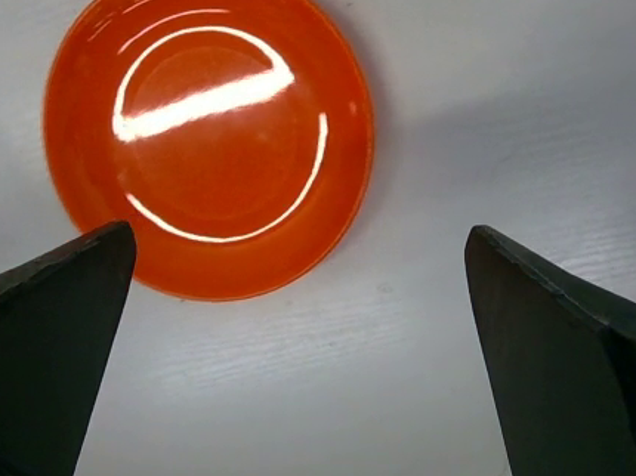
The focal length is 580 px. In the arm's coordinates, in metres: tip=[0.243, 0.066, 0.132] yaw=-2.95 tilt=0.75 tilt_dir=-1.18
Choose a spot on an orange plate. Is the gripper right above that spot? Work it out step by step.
Orange plate: pixel (209, 108)
Where the gripper would land: (343, 183)
Gap right in the picture: about -0.064 m
Gap up in the picture: about 0.033 m
Picture right, in the arm's axes = (cos(yaw), sin(yaw)) = (cos(-2.95), sin(-2.95)) = (-0.982, -0.190)
Picture up, in the arm's axes = (-sin(yaw), cos(yaw)) = (0.190, -0.982)
Move = gap right * picture right + gap up * picture up = -0.064 * (-0.982, -0.190) + 0.033 * (0.190, -0.982) = (0.069, -0.020) m
Target = tip + move = (0.243, 0.066) + (0.069, -0.020) = (0.312, 0.046) m
Distance to move = sqrt(0.069^2 + (-0.020)^2) = 0.072 m
Lined up (within 0.02 m)? 0.072 >= 0.02, so no
